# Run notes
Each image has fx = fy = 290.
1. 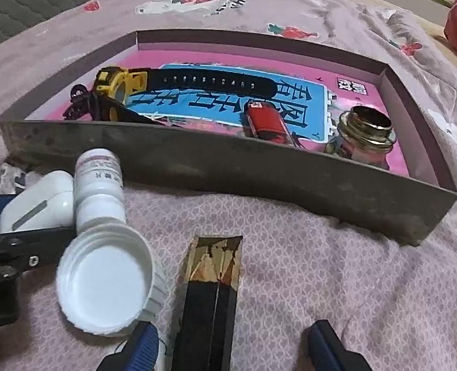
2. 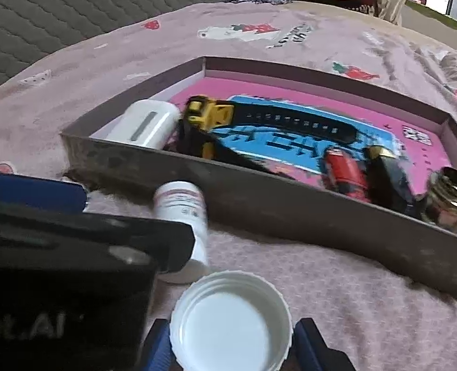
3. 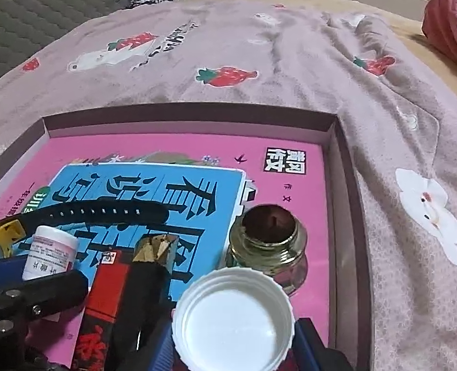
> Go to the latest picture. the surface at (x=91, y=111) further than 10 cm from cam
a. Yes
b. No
a.
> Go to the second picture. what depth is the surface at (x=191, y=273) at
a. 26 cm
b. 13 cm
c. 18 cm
b.
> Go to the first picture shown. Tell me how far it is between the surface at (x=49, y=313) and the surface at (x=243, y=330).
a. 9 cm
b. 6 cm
a.
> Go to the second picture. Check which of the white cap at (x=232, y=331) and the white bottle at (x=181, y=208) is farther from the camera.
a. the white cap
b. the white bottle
b.
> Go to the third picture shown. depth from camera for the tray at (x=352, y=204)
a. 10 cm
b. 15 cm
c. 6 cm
b.
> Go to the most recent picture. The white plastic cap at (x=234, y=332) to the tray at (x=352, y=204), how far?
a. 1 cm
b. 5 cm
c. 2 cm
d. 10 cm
d.
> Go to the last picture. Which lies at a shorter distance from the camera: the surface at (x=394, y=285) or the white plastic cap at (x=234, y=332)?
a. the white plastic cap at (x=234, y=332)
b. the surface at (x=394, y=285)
a.
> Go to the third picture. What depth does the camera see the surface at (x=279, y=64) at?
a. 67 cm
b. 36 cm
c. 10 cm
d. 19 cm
b.
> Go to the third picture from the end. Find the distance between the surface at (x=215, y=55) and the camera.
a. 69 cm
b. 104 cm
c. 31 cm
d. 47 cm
c.
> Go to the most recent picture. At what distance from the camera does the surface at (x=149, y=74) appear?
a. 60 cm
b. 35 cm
b.
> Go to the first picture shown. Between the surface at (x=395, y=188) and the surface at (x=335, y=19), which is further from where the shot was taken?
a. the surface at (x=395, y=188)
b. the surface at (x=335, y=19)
b.
